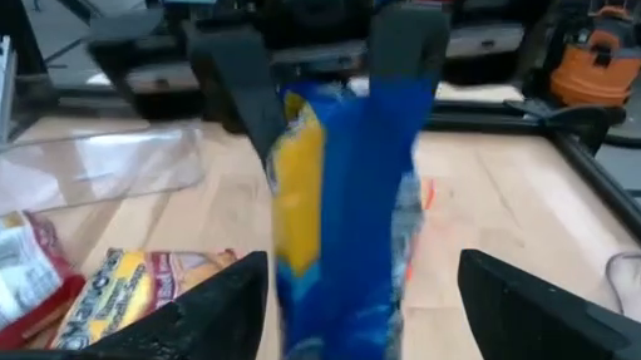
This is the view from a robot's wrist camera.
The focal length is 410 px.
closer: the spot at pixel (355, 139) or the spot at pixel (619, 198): spot at pixel (355, 139)
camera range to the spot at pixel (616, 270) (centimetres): 23.0
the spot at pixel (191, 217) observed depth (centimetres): 40.6
